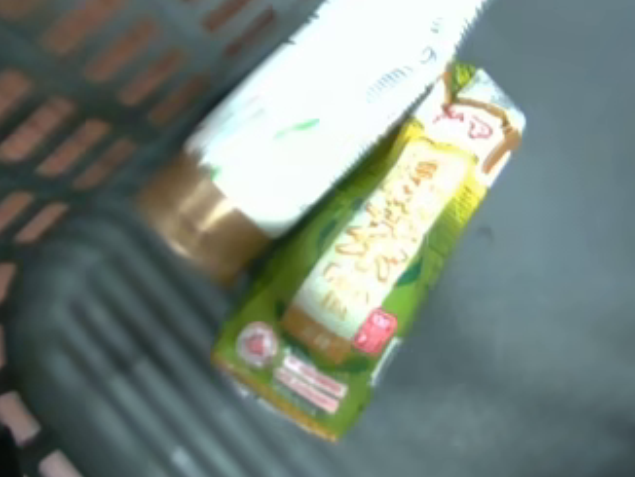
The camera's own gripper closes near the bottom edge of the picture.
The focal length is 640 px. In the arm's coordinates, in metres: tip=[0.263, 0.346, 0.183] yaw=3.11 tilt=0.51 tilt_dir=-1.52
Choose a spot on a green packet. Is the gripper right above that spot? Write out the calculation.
Green packet: pixel (316, 331)
Spot straight below the gripper: (347, 358)
Gap right in the picture ≈ -0.010 m
Gap up in the picture ≈ 0.009 m
Picture right, in the arm's axes = (cos(yaw), sin(yaw)) = (cos(3.11), sin(3.11)) = (-1.000, 0.032)
Picture up, in the arm's axes = (-sin(yaw), cos(yaw)) = (-0.032, -1.000)
Move = gap right × picture right + gap up × picture up = -0.010 × (-1.000, 0.032) + 0.009 × (-0.032, -1.000) = (0.010, -0.009) m
New position = tip + move = (0.263, 0.346) + (0.010, -0.009) = (0.273, 0.337) m
Length of the move = √(0.010² + (-0.009)²) = 0.013 m
Lined up (within 0.02 m)? 0.013 < 0.02, so yes
